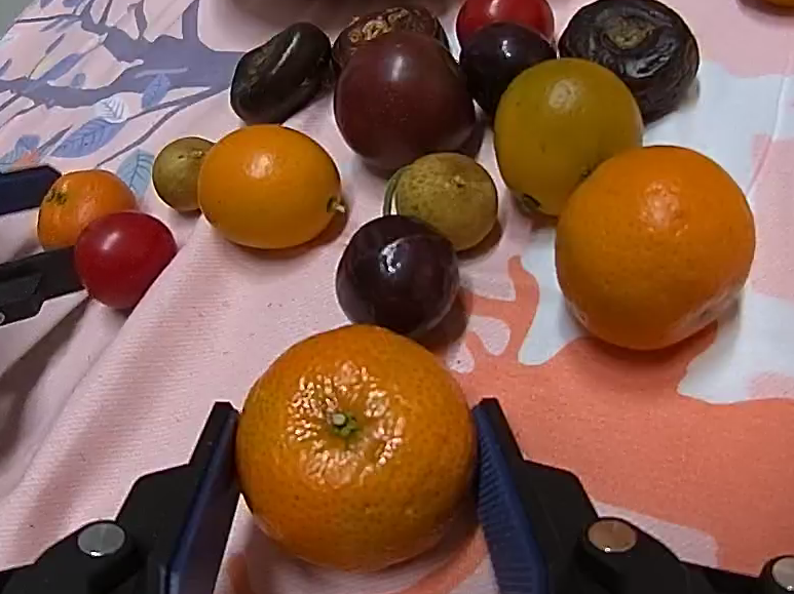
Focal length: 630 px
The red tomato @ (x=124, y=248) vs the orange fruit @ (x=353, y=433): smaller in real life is the red tomato.
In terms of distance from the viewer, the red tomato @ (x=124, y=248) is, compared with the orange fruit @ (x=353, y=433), farther.
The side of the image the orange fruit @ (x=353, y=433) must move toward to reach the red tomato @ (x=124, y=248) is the left.
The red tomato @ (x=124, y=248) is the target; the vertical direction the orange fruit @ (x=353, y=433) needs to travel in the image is up.
